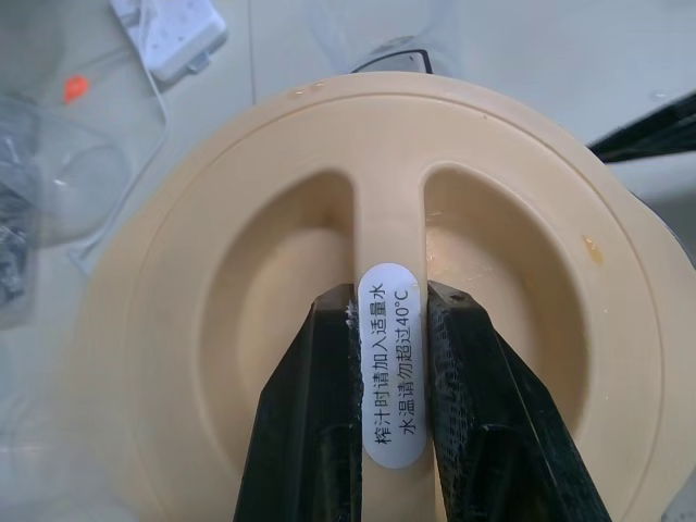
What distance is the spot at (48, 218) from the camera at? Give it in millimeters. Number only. 402
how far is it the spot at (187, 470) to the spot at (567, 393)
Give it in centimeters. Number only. 8.8
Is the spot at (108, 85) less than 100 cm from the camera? Yes
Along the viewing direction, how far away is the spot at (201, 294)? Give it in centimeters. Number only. 10.4
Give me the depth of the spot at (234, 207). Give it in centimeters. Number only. 10.7
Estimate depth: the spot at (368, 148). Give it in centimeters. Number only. 10.5
